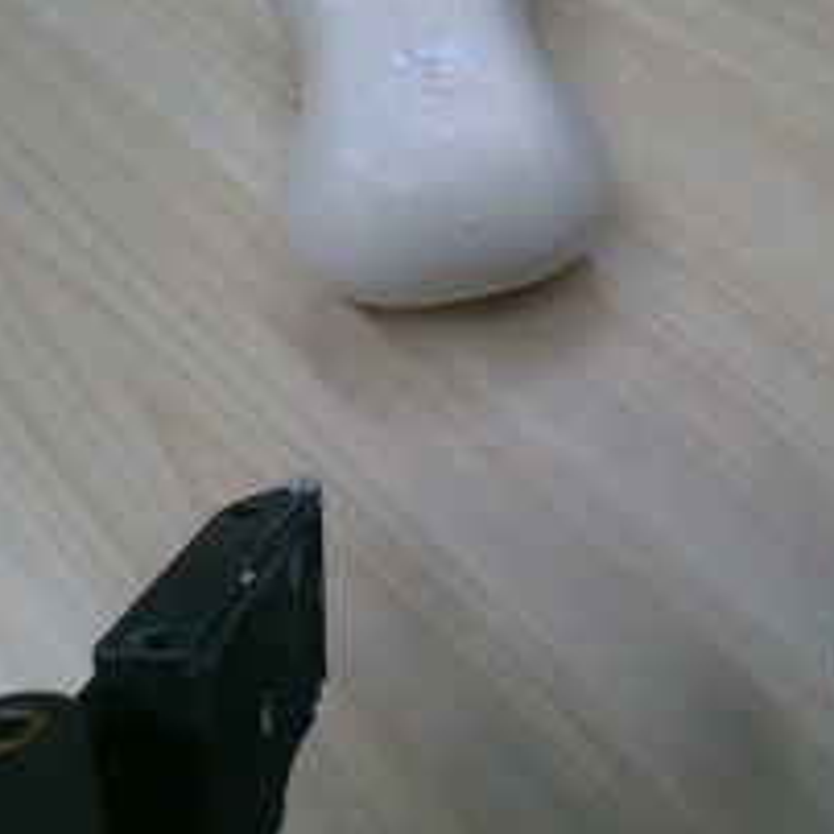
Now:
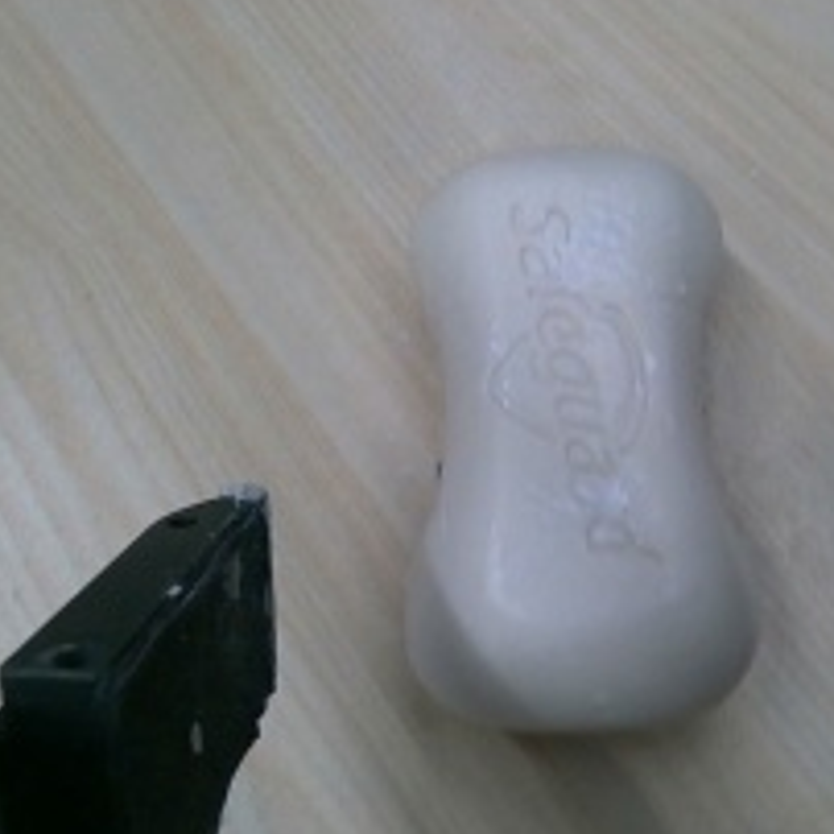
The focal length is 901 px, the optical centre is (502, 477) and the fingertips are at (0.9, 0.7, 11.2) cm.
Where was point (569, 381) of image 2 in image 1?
out of view
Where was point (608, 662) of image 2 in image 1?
[463, 178]
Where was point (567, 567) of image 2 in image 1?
[413, 100]
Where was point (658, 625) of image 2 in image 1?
[505, 143]
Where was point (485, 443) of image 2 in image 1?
[329, 44]
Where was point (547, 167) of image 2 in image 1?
out of view
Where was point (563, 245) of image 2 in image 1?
out of view
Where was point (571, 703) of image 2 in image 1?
[435, 228]
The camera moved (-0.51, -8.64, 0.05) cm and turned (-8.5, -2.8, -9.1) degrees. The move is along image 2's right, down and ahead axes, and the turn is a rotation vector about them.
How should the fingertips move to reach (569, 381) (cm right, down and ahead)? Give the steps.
Match in image 1: out of view, so can't triangulate
Estimated depth ≈ 12.8 cm
Right of the camera = (x - centre x) * depth / focal length = (569 - 502) * 12.8 / 901 = 1.0 cm
Down from the camera = (y - centre y) * depth / focal length = (381 - 477) * 12.8 / 901 = -1.4 cm
Offset = (right, down, depth) - fingertips = (1.0, -1.4, 12.8) - (0.9, 0.7, 11.2) = (0.1, -2.1, 1.6) cm
Is that point where the fingertips would close? no
